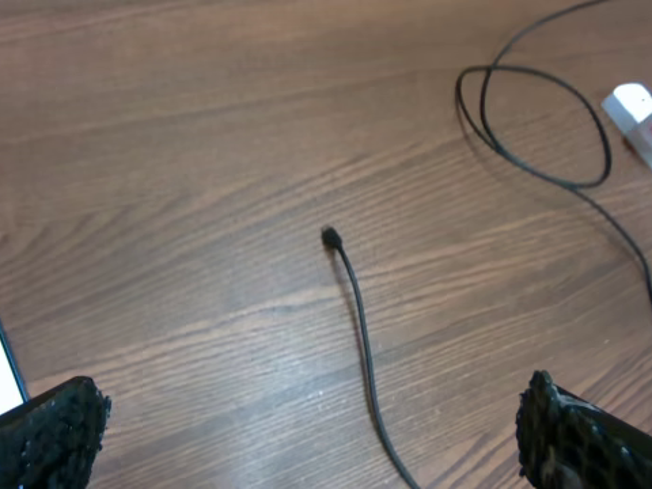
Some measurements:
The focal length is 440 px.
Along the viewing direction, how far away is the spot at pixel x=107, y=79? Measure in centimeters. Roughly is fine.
44 centimeters
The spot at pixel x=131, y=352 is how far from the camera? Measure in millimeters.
330 millimeters
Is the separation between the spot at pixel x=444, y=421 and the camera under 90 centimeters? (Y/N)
Y
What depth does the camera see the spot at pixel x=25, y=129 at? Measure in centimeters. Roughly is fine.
39 centimeters
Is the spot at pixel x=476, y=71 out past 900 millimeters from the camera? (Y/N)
N
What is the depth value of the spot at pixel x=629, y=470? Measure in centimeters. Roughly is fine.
7 centimeters
